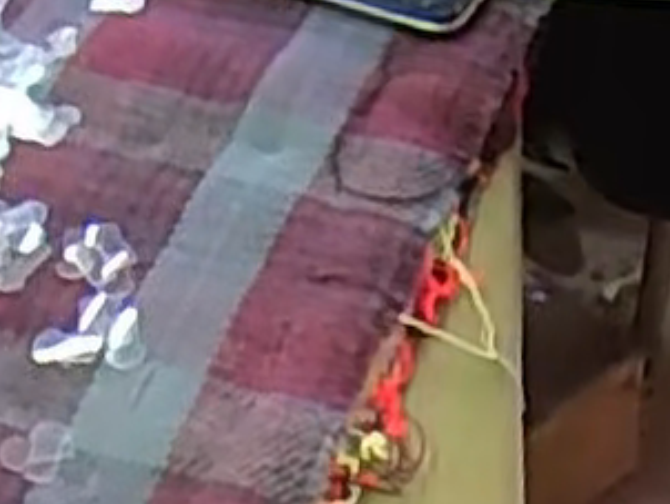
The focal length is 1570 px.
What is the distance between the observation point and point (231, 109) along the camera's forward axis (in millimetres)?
468

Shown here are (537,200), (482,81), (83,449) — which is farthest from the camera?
(537,200)

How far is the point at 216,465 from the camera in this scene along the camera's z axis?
0.378m

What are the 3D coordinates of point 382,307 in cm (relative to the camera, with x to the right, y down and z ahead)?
(1.2, 1.4, 41.1)

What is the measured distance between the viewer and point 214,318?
41.3 centimetres

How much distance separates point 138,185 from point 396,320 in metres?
0.090

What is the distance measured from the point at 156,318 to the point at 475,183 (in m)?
0.106

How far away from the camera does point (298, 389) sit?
392 mm

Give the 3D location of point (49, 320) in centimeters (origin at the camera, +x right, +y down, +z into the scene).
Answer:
(-7.5, 1.8, 41.5)

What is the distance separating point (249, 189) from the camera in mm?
446

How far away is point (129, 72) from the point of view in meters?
0.483

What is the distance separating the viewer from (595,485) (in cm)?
127.6

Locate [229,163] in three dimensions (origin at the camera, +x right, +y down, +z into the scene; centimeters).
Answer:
(-3.0, -2.6, 45.5)

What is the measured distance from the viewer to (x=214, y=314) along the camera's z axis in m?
0.413

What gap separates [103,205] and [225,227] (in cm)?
3.7

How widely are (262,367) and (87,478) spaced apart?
5.2 cm

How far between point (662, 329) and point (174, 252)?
1.007 meters

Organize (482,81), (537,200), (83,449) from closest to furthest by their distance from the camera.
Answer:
(83,449), (482,81), (537,200)

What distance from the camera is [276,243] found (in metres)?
0.428

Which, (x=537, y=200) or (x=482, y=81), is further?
(x=537, y=200)

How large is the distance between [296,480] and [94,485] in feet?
0.157

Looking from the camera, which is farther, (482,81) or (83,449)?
(482,81)
